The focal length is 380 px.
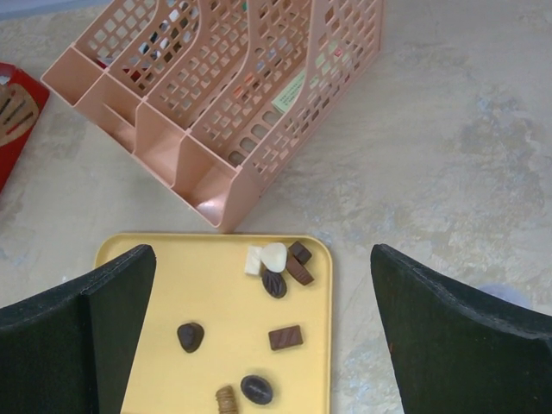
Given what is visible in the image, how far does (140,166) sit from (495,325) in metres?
0.518

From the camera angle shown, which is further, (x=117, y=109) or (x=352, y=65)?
(x=117, y=109)

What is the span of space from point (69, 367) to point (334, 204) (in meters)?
0.389

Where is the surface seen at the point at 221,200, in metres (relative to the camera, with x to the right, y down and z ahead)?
(-0.071, -0.008, 0.480)

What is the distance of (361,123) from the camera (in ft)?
1.561

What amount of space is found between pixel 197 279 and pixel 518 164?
394 millimetres

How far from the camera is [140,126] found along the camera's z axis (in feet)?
1.520

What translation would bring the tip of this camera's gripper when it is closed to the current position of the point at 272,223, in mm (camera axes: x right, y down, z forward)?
(2, 3, 311)

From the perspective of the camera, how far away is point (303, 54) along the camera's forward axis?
0.502m

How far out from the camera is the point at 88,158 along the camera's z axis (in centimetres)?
54.9

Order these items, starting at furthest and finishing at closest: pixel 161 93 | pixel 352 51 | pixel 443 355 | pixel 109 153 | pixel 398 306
pixel 109 153 → pixel 161 93 → pixel 352 51 → pixel 398 306 → pixel 443 355

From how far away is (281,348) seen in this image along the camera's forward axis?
41.2cm

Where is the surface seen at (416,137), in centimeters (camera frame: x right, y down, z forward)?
(16.9, -8.4, 45.6)

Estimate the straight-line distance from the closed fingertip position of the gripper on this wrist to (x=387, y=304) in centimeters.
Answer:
5.1

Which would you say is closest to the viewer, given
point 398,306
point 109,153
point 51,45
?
point 398,306

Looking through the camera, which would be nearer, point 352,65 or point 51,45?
point 352,65

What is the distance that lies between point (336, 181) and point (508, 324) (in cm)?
39.3

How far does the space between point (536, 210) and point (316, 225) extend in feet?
0.777

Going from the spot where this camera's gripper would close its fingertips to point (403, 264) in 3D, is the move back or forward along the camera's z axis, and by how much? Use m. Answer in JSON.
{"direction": "back", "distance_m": 0.031}

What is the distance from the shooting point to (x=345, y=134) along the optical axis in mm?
476

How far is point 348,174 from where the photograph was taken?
1.507ft

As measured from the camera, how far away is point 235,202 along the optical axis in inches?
16.65

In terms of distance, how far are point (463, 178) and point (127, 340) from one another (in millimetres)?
414

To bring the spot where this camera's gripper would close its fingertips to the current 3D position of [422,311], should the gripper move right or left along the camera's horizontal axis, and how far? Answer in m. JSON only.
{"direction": "right", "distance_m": 0.046}

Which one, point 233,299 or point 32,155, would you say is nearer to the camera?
point 233,299

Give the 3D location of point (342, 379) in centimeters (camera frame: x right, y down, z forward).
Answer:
(7.0, 18.2, 39.3)

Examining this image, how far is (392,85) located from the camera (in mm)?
483
